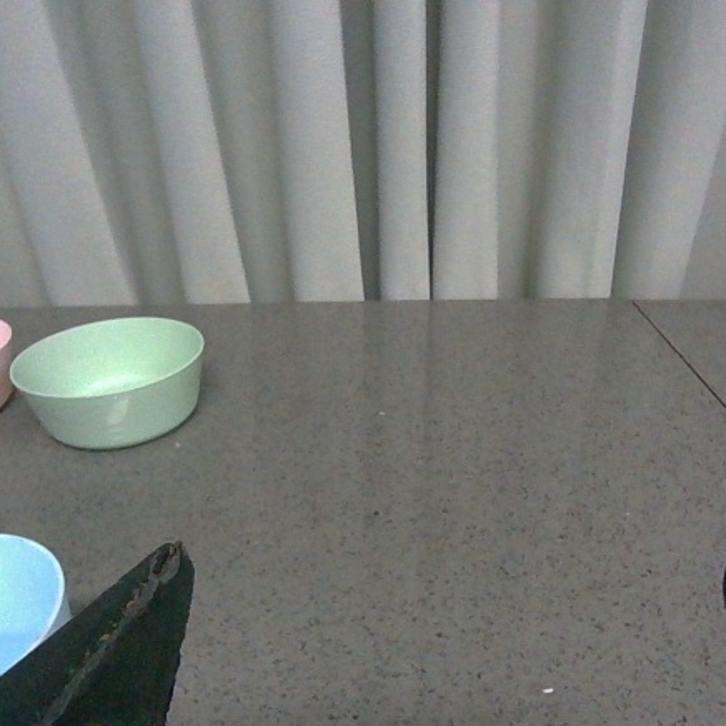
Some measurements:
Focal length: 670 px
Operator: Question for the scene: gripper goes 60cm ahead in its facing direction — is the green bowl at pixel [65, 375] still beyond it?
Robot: no
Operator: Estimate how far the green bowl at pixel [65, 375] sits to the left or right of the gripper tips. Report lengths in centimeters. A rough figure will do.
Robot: Maybe 23cm left.
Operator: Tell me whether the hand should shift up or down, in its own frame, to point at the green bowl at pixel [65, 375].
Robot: Shift down.
